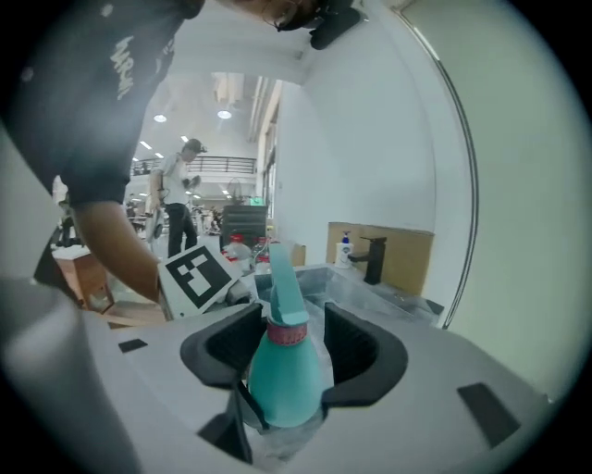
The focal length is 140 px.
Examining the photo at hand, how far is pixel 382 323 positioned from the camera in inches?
2.68

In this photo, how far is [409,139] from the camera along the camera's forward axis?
373 millimetres

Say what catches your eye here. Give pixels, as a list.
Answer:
- pink collar [288,334]

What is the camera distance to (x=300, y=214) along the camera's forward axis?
4.699ft

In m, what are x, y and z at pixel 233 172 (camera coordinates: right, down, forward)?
(-2.277, -2.308, 4.798)

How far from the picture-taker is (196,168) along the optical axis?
4337 mm

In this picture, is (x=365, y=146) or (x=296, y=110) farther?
(x=296, y=110)

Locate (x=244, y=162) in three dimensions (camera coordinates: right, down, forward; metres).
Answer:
(-1.889, -2.742, 4.874)

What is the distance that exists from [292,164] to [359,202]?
4.141 feet

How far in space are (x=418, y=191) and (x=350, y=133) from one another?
0.542 meters

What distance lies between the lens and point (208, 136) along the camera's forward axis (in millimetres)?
4173

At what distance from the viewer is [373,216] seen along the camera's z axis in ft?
1.914

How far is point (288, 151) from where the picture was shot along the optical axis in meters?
1.849

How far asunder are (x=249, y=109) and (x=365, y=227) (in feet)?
20.953

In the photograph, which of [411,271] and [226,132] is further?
[226,132]

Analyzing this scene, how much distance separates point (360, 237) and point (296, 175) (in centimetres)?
115.9

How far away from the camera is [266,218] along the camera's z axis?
62.42 inches
